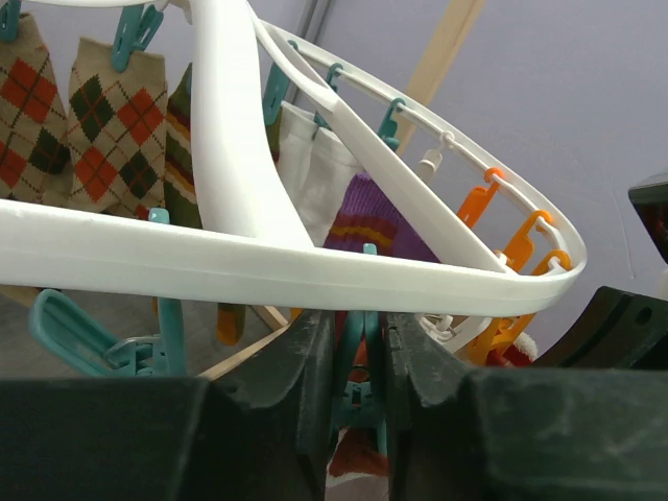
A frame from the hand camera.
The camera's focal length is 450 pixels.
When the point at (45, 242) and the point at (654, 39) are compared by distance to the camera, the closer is the point at (45, 242).
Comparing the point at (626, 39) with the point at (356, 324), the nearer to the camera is the point at (356, 324).
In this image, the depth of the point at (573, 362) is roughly 7.4 inches.
